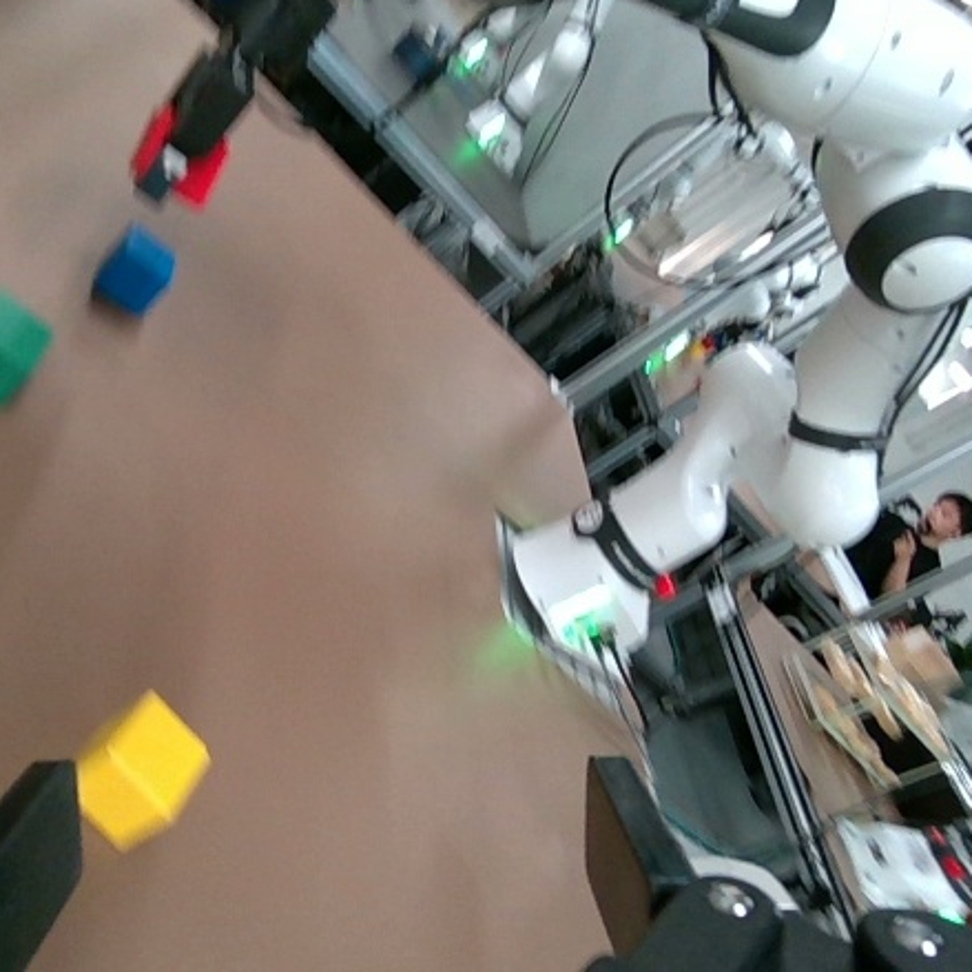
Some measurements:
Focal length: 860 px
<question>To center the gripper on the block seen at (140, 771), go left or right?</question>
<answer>Left.</answer>
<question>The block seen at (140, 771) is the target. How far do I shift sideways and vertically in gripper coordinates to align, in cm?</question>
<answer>12.2cm to the left and 13.3cm down.</answer>
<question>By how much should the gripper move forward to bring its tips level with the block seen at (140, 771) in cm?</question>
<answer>27.7cm.</answer>
